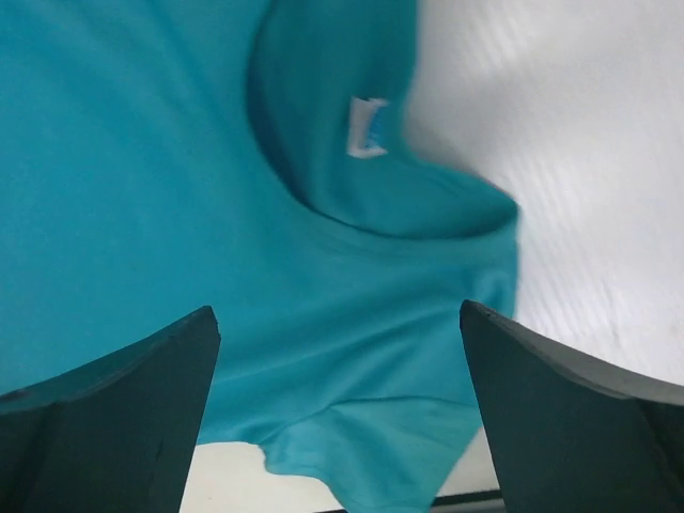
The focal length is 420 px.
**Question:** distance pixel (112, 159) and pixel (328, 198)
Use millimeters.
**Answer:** around 126mm

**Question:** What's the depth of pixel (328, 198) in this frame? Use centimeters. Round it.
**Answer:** around 22cm

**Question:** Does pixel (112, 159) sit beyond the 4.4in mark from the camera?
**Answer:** yep

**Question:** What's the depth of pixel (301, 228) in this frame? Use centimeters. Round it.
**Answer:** around 23cm

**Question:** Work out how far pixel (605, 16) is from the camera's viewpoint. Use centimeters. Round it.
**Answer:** around 16cm

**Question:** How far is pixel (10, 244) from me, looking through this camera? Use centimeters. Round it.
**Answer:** around 28cm

